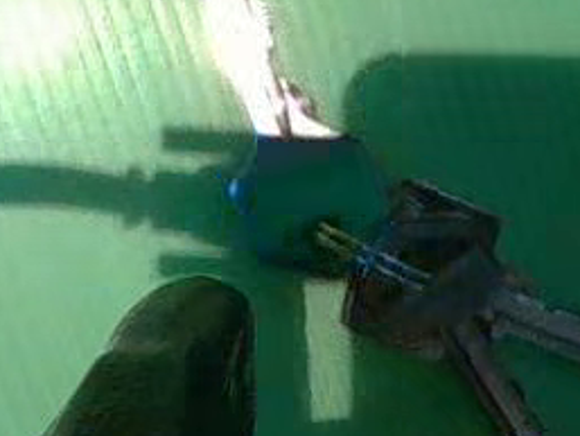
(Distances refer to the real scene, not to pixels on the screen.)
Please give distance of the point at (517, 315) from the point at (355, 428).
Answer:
roughly 0.030 m
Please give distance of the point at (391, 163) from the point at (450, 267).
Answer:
roughly 0.018 m
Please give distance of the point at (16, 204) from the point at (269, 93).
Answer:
roughly 0.038 m
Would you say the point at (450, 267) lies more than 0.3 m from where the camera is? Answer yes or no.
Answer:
no
